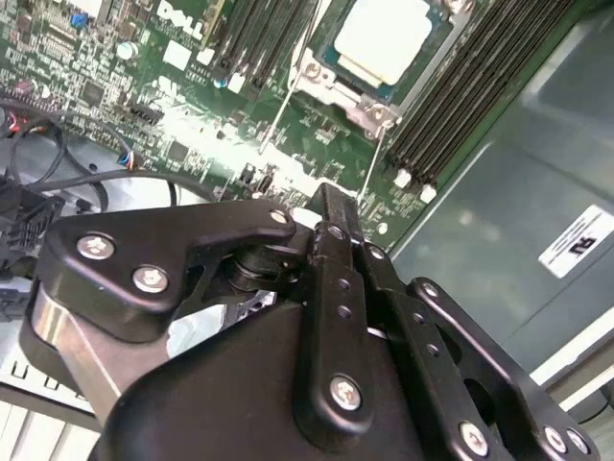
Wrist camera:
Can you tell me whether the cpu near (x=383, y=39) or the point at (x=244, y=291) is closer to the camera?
the point at (x=244, y=291)
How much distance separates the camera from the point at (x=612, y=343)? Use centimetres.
around 12.6 centimetres
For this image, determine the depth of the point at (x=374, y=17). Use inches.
around 8.1 inches
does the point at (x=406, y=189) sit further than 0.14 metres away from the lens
yes
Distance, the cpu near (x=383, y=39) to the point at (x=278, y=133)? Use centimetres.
around 8.2 centimetres
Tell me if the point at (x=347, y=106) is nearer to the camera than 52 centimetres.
yes
